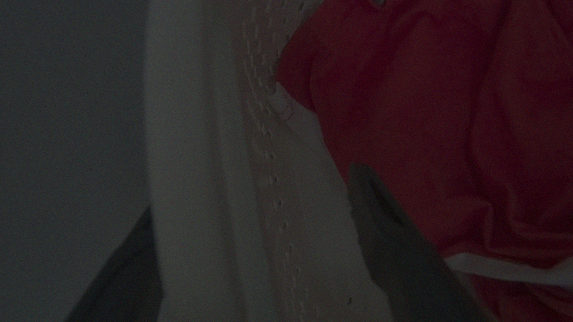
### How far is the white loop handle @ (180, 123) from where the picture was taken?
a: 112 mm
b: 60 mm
b

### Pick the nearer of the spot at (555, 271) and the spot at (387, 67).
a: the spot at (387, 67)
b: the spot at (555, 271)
b

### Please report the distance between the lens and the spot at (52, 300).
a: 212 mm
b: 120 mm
a

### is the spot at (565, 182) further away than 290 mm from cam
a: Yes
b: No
b

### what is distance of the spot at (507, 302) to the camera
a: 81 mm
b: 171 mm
b

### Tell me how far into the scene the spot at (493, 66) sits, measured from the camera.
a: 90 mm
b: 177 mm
b

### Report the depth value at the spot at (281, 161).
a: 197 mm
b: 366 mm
a

